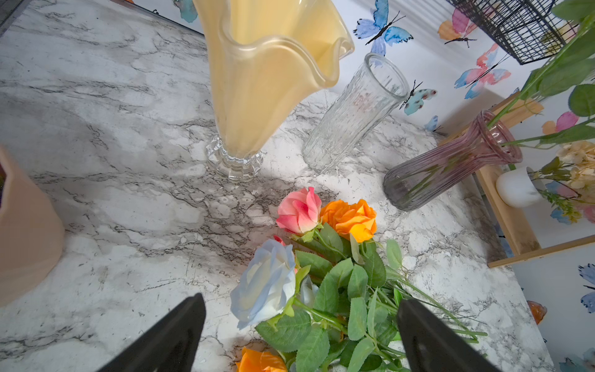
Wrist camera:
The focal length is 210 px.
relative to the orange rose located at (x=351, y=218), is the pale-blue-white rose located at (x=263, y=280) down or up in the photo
down
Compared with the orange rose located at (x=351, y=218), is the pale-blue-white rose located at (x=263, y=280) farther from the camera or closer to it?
closer
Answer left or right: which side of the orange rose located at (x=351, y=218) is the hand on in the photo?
left
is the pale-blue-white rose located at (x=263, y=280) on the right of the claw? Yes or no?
no
